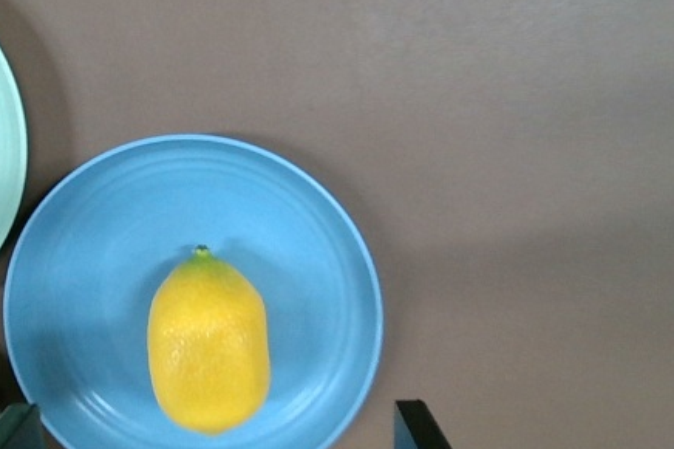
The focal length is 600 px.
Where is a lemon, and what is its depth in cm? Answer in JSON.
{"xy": [209, 335], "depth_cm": 27.1}
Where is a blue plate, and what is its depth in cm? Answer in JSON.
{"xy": [98, 246], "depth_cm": 32.2}
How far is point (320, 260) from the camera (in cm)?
31.9
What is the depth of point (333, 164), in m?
0.322
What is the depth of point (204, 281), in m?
0.284
